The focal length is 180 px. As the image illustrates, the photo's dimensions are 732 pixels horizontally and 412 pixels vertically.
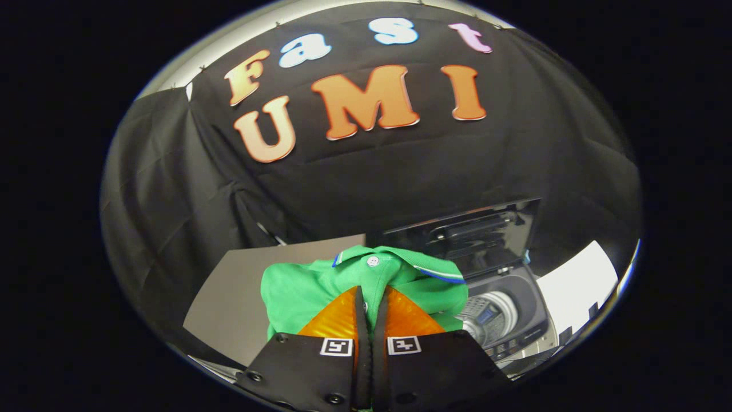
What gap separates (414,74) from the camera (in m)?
0.532

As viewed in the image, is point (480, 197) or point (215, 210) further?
point (480, 197)

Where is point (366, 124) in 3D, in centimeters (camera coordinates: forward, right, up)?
(66.0, -1.7, 38.6)

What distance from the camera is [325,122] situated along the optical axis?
64.3cm

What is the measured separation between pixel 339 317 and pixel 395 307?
3.7 cm

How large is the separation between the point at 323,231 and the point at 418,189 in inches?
22.69

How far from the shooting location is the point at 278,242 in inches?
39.67

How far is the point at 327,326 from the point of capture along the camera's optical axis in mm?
80

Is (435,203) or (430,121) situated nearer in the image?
(430,121)

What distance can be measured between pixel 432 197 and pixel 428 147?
281mm

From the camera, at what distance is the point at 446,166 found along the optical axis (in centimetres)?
77.6

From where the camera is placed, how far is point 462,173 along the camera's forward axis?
0.791 meters

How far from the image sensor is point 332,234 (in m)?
1.027

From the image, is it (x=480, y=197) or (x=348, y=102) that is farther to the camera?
(x=480, y=197)

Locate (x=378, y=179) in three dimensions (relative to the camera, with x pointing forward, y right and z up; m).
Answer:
(0.813, 0.032, 0.149)

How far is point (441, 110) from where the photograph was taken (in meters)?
0.626

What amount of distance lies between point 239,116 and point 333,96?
44.7cm
